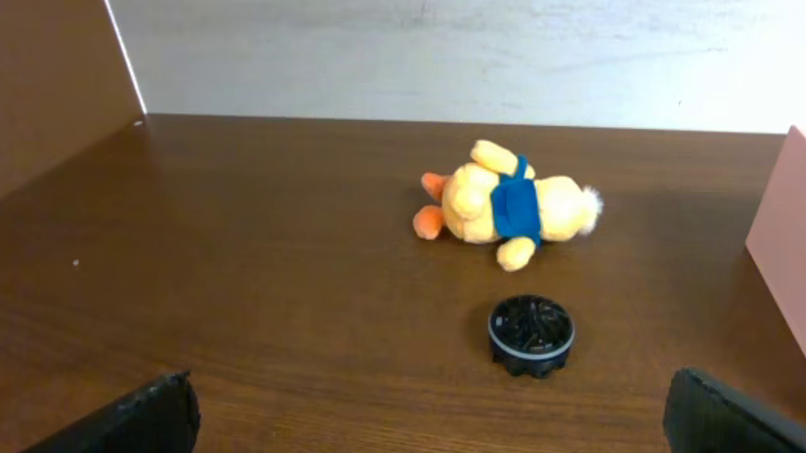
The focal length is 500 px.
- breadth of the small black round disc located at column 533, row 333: 2.0 inches
